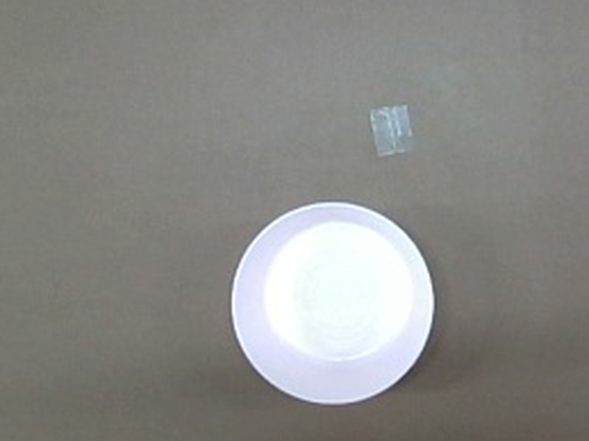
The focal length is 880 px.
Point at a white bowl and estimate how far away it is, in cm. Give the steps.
Pixel: (333, 283)
Edge pixels: (233, 303), (433, 303)
Size in the image = 433 - 233 = 200 px
True size ≈ 12.6 cm
Distance = focal length * true size / size in the image = 880 * 12.6 / 200 = 55.4 cm
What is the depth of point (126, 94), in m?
0.567
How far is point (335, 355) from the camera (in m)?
0.564
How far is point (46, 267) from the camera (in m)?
0.565
